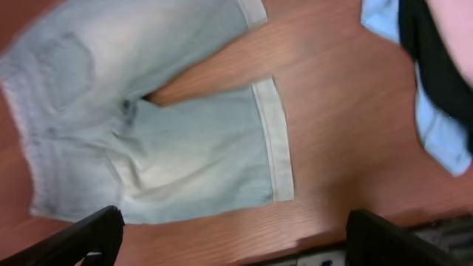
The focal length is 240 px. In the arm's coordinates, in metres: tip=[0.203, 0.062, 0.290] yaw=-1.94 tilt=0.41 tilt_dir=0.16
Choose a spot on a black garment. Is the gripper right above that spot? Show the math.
Black garment: at (448, 91)
Going straight down, the gripper lands at: (275, 140)
Offset right in the picture ≈ 0.225 m
Offset up in the picture ≈ 0.074 m
Picture right, in the arm's axes = (cos(yaw), sin(yaw)) = (cos(-1.94), sin(-1.94)) = (-0.361, -0.933)
Picture up, in the arm's axes = (-sin(yaw), cos(yaw)) = (0.933, -0.361)
Move = offset right × picture right + offset up × picture up = 0.225 × (-0.361, -0.933) + 0.074 × (0.933, -0.361) = (-0.012, -0.237) m
Target = tip + move = (0.203, 0.062) + (-0.012, -0.237) = (0.191, -0.175) m
Length of the move = √((-0.012)² + (-0.237)²) = 0.237 m
Lined up (within 0.02 m)? 0.237 ≥ 0.02, so no
